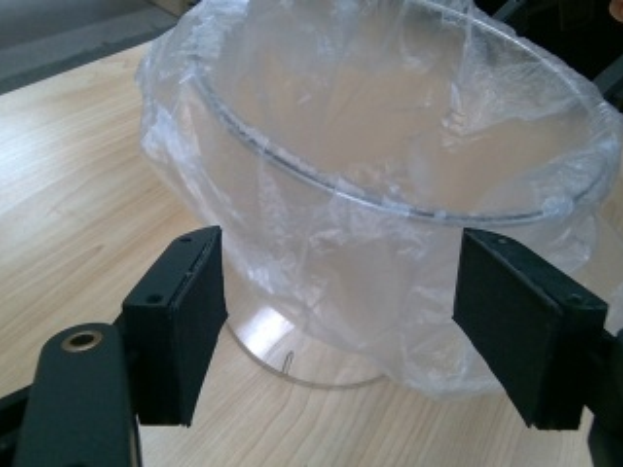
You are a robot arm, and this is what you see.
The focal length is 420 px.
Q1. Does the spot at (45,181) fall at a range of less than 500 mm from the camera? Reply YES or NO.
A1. YES

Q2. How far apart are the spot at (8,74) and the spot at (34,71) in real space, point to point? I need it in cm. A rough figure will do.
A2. Close to 8 cm.

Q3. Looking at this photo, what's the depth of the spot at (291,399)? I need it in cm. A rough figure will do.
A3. About 23 cm from the camera.

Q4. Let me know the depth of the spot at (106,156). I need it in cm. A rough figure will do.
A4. Roughly 33 cm from the viewpoint.

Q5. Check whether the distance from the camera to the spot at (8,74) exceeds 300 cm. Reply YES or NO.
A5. NO

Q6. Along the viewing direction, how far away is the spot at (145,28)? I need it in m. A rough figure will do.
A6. 1.74 m from the camera.

